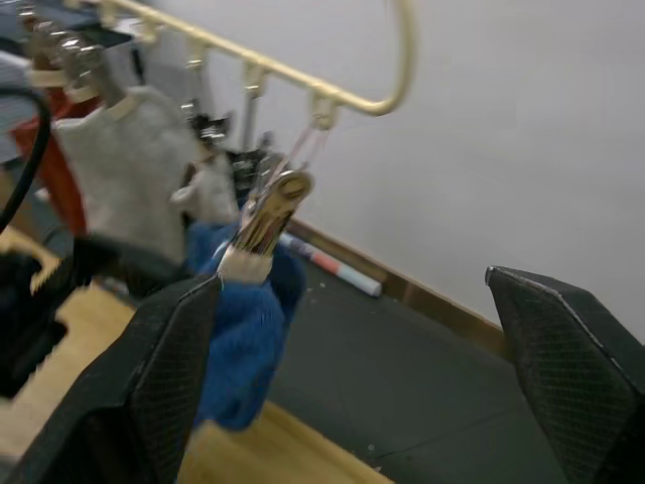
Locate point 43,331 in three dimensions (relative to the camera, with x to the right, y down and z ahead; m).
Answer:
(-0.136, 0.044, 0.188)

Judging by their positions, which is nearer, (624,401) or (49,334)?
(624,401)

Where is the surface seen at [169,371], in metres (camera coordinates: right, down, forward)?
(-0.027, 0.024, 0.070)

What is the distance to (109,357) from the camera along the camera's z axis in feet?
0.212

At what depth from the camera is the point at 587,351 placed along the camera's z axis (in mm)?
66

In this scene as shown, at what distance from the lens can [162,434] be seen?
67mm

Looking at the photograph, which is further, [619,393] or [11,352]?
[11,352]

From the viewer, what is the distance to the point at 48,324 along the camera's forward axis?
19.1cm

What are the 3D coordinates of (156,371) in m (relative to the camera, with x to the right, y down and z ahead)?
(-0.028, 0.022, 0.065)

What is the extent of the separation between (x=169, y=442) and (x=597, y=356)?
75mm

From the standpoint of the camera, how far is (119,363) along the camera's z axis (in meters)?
0.063

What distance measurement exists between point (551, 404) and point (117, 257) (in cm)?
20.0

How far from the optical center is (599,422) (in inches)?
2.50

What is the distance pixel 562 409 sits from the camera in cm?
7.2

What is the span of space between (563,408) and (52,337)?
0.703ft

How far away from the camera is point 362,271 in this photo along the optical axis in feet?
3.813

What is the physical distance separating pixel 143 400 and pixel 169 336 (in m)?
0.013

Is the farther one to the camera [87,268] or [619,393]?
[87,268]

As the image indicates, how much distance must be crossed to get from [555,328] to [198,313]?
0.073m

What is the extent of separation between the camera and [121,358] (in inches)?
2.52

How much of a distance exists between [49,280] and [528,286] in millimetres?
216
